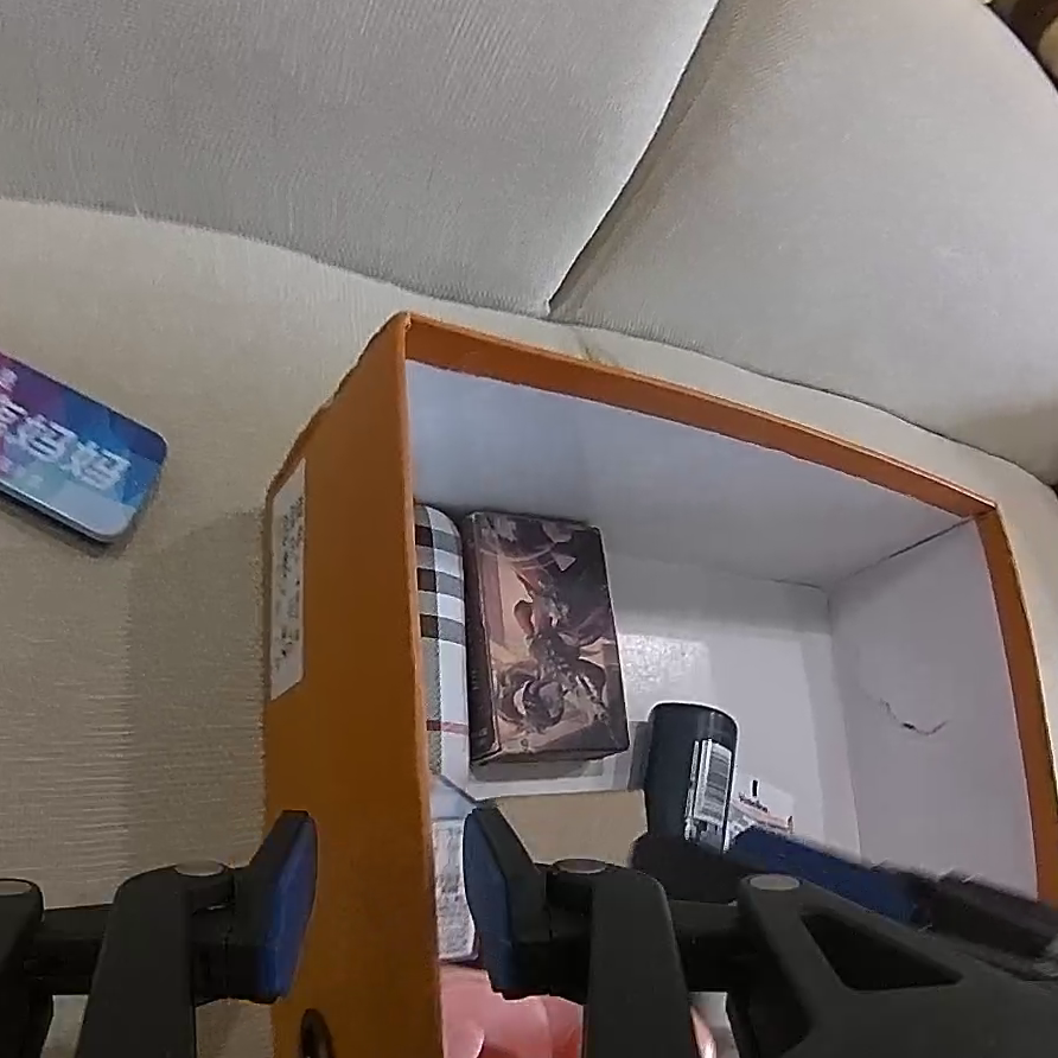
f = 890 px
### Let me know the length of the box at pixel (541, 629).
8.5 centimetres.

